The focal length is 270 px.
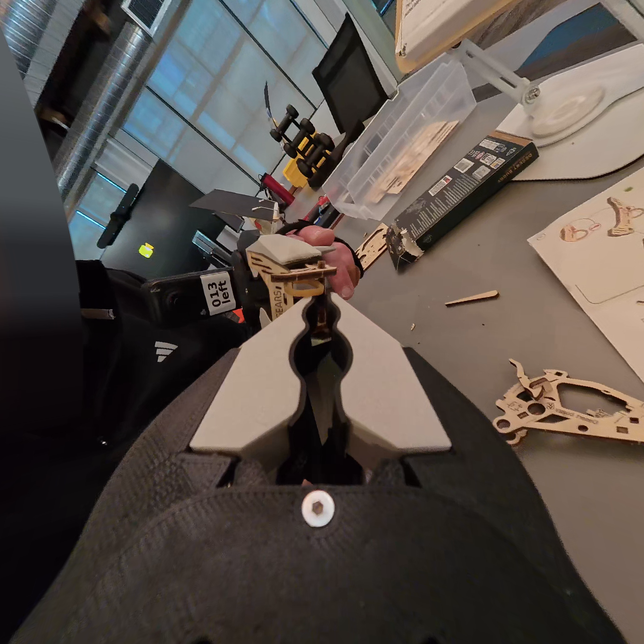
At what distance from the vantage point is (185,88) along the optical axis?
4.061m

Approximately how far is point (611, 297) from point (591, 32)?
440mm

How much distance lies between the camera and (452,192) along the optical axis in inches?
14.25

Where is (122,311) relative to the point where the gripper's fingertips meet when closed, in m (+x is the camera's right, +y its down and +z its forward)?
(-0.222, 0.003, 0.149)

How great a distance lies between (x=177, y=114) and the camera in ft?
13.659

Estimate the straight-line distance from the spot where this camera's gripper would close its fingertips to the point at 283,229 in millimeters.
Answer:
104

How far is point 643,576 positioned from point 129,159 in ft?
17.898

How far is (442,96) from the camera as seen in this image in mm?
475

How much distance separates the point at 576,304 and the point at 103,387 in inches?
15.90

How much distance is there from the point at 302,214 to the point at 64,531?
1.213 m

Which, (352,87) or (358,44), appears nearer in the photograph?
(358,44)

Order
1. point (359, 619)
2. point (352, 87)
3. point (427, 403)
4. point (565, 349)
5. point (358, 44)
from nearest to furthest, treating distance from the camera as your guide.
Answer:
1. point (359, 619)
2. point (427, 403)
3. point (565, 349)
4. point (358, 44)
5. point (352, 87)

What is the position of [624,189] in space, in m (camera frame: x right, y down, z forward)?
(0.226, -0.099, 0.202)

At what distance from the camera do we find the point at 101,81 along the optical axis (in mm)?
3283

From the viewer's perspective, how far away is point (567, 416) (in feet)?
0.547

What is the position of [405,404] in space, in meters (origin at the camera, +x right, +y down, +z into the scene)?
(0.023, 0.023, 0.075)

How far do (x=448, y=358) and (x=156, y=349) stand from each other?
0.311 meters

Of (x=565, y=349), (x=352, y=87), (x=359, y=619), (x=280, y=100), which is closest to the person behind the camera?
(x=359, y=619)

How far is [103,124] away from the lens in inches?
137.62

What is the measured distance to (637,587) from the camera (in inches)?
4.95

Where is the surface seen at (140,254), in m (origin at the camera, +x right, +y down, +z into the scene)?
(-2.342, -0.869, 3.490)

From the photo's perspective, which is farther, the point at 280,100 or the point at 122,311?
the point at 280,100

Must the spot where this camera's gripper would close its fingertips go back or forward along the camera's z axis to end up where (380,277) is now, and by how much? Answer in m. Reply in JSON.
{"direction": "forward", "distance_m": 0.289}

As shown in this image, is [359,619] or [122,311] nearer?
[359,619]

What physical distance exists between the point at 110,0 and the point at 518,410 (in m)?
5.486

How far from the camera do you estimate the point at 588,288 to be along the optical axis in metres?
0.198

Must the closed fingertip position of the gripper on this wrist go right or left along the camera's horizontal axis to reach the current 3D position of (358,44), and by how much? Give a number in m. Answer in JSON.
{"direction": "right", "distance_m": 0.172}
